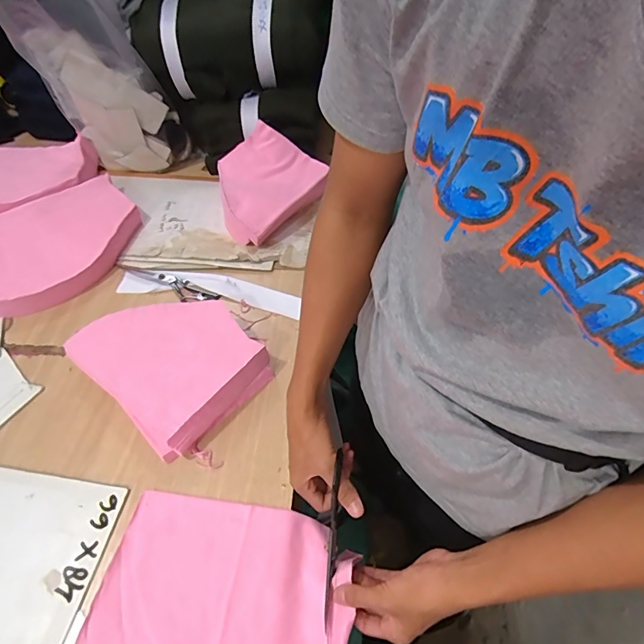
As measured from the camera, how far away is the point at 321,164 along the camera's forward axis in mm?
884

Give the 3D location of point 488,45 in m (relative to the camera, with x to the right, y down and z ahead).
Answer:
(0.083, -0.138, 0.205)

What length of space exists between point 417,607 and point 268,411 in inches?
12.61

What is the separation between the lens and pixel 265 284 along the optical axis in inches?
31.75

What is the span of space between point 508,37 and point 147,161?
1.003m

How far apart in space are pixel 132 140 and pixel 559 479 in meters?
1.061

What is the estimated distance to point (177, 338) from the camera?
2.204 ft

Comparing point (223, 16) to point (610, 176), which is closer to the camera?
point (610, 176)

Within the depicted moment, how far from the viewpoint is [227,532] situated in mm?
529

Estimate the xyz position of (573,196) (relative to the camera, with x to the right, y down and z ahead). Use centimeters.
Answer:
(13.1, -6.6, 21.4)

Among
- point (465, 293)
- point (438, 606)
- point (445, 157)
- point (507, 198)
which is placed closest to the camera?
point (507, 198)

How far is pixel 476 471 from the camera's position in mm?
367

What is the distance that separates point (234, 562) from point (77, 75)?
3.118ft

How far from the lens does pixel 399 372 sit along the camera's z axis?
401 mm

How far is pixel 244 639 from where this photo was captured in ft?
1.502

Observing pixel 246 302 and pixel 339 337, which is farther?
pixel 246 302

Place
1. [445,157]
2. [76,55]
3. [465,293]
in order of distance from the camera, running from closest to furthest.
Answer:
[445,157]
[465,293]
[76,55]

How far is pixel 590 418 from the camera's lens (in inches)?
10.98

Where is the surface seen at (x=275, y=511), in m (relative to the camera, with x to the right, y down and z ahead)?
(-0.061, 0.251, 0.543)

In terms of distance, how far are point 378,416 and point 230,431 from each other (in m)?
0.240

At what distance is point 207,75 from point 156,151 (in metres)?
0.213

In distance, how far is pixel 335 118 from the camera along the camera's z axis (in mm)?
353

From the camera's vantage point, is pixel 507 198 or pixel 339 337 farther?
pixel 339 337
